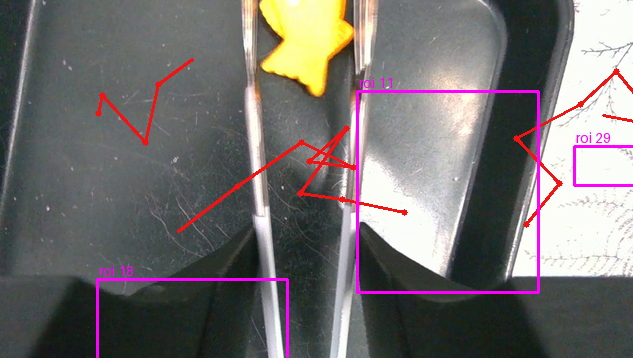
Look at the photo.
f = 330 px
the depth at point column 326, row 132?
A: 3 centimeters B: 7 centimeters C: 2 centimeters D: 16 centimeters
D
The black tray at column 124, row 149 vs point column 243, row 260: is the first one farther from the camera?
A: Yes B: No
A
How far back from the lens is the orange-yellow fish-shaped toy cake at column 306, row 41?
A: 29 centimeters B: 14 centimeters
B
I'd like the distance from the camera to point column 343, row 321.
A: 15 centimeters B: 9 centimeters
A
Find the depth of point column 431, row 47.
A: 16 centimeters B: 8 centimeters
A
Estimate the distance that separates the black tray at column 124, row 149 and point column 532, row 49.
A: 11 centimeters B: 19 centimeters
B
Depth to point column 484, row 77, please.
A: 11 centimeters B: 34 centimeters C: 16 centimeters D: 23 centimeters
C
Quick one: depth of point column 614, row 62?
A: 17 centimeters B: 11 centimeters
A
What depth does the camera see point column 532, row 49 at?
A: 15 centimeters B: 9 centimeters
A
